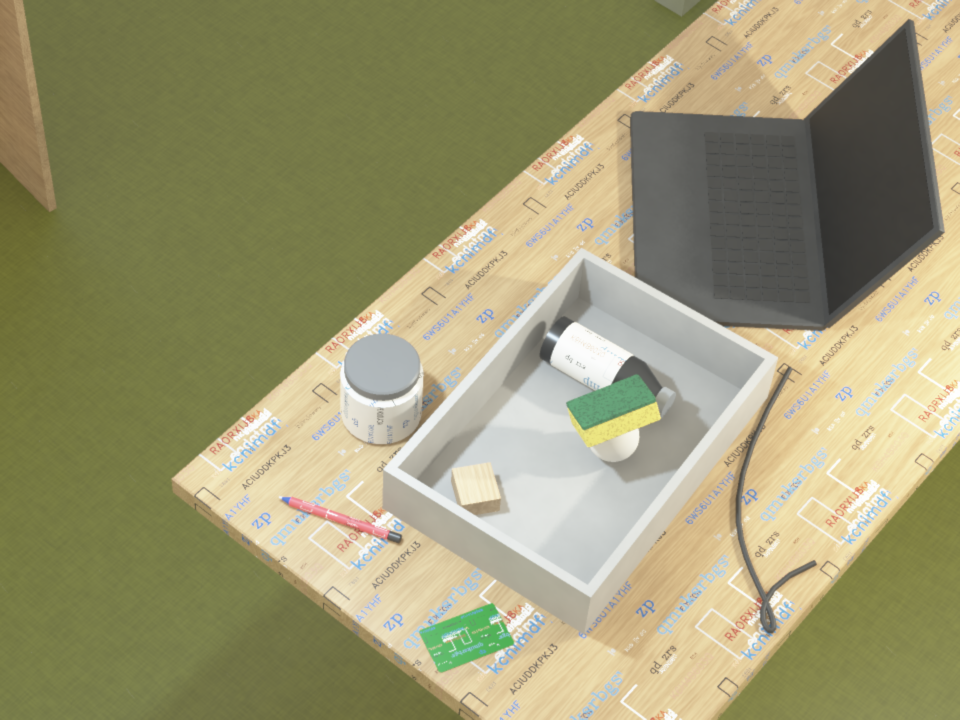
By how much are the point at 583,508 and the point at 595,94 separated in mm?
1449

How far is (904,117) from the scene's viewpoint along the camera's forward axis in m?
2.449

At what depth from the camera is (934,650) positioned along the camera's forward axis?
2.988 meters

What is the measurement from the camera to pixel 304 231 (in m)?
3.392

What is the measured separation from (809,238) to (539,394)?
1.319 ft

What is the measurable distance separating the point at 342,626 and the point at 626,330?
0.750 metres

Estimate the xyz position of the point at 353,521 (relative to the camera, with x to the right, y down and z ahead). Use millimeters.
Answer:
(-135, 172, 2262)

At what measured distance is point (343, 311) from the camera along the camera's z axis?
3.298 m

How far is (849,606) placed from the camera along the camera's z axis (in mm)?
3024

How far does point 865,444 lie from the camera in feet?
7.773

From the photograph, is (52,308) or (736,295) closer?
(736,295)

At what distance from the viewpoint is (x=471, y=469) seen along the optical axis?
2289 millimetres

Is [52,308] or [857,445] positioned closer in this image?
[857,445]

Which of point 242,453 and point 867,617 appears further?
point 867,617

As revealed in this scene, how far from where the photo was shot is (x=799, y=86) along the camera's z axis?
2701 millimetres

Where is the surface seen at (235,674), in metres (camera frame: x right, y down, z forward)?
(-0.335, 0.430, 2.909)

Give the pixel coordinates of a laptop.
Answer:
(789,199)

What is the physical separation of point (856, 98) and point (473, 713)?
0.910 m
